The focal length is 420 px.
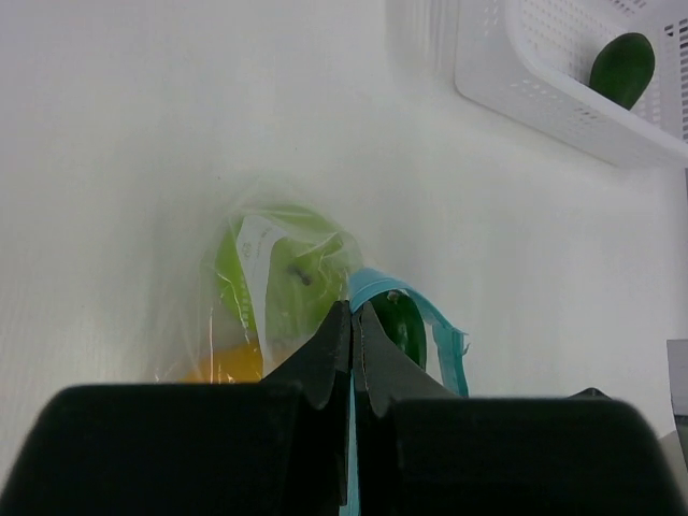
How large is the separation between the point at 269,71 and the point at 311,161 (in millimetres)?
73

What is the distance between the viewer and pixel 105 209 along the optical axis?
0.250 meters

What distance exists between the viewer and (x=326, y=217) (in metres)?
0.316

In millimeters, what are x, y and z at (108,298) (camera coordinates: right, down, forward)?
(-143, 23, 246)

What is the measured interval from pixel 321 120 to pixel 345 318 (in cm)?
23.6

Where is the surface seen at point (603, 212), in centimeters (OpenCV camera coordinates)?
(29.4, -5.4, 48.1)

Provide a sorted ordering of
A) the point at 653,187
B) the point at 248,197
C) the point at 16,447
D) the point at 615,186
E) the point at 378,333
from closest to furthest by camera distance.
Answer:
the point at 378,333 → the point at 16,447 → the point at 248,197 → the point at 615,186 → the point at 653,187

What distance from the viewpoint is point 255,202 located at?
0.962 feet

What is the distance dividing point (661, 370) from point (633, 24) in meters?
0.435

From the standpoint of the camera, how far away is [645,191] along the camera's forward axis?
0.528 m

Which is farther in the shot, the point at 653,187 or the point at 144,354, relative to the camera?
the point at 653,187

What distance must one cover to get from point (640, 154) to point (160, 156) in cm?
44.9

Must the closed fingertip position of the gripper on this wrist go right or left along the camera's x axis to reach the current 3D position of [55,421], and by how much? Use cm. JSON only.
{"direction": "left", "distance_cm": 2.4}

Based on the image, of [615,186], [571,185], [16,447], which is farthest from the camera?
[615,186]

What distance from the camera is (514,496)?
0.029 m

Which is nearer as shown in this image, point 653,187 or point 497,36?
point 497,36

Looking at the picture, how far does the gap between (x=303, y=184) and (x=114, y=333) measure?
0.520ft

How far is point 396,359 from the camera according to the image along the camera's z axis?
3.66 inches

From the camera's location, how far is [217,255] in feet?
0.909

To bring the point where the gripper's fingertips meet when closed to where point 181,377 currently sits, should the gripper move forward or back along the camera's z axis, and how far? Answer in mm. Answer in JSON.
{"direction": "forward", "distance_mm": 110}

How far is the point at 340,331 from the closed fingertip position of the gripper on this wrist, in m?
0.037

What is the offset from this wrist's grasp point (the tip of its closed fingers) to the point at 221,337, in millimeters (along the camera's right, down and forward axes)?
(-84, 32, 124)

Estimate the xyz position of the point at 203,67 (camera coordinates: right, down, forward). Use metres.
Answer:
(-0.100, -0.132, 0.287)

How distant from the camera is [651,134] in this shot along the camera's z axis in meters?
0.352

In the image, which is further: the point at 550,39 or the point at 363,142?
the point at 550,39

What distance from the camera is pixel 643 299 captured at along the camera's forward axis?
499mm

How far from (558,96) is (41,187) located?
358 millimetres
